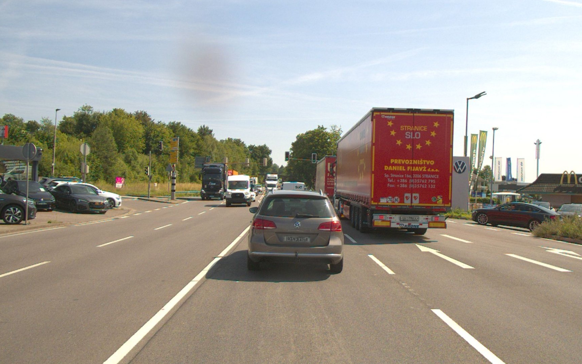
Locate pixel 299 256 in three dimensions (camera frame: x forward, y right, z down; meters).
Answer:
(8.82, 0.14, 1.16)

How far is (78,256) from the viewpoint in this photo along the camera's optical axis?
12.2m

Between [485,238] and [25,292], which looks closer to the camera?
[25,292]

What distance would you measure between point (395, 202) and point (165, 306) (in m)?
10.9

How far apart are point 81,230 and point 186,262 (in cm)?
1024

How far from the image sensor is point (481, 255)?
13.0m

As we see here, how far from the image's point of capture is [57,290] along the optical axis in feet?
27.1

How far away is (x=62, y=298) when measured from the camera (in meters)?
7.63

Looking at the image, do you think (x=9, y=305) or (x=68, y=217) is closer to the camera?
(x=9, y=305)

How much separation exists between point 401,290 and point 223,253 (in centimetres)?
527

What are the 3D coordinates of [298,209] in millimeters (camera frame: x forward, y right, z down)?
(9108, 125, 443)

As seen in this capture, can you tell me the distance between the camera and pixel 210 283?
8486 mm

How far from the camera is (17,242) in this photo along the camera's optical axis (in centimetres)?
1539

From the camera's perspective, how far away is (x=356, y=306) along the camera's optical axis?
22.8 feet

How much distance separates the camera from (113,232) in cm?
1889

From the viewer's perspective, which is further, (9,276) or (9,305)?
(9,276)

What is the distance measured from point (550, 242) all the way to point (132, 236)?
13.3 meters

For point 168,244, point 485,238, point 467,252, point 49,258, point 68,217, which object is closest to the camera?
point 49,258

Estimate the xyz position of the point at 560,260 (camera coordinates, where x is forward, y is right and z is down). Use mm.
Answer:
(12199, 6125, 1711)

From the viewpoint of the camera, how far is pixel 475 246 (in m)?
15.3

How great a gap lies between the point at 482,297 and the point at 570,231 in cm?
1148

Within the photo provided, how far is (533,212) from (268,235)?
71.9ft

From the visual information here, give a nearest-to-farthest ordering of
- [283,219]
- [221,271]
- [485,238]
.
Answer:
[283,219]
[221,271]
[485,238]
